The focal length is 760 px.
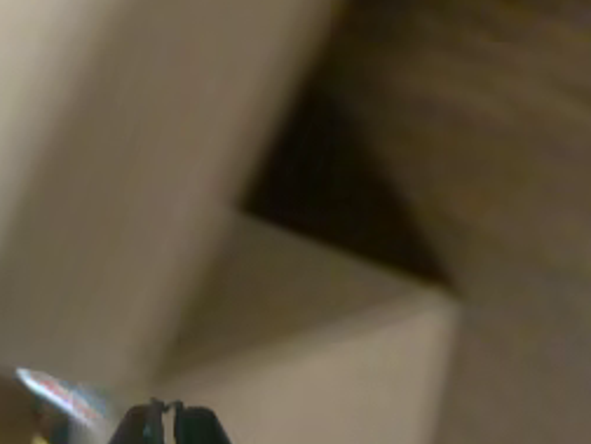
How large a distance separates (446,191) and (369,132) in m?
0.026

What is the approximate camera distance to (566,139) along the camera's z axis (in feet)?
0.547

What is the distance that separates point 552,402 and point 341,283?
5.1 cm

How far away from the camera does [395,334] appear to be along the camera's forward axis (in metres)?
0.178

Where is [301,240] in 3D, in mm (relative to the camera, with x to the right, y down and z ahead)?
(1, 5, 215)

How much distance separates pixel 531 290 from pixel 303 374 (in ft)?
0.179

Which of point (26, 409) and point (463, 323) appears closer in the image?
point (463, 323)

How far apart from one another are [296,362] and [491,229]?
2.22 inches

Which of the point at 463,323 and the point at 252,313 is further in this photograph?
the point at 463,323

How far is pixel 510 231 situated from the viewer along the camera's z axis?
0.178 m

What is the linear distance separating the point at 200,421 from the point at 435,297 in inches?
4.37

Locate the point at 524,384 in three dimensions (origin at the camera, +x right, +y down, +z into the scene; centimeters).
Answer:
(4.9, 3.5, 18.1)

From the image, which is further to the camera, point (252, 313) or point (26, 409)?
point (26, 409)

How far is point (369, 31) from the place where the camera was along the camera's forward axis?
195 mm

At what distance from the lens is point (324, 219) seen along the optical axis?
0.213 m

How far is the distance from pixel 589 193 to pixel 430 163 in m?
0.037

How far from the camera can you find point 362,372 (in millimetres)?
173

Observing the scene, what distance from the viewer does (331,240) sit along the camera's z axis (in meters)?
0.212

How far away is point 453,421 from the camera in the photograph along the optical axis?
0.637 feet

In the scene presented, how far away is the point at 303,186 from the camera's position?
0.710ft

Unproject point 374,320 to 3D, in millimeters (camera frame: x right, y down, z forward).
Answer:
(16, 21, 172)

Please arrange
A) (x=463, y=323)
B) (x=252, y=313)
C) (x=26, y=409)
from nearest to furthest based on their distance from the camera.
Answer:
(x=252, y=313) < (x=463, y=323) < (x=26, y=409)

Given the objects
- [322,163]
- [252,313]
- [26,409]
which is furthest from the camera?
[26,409]
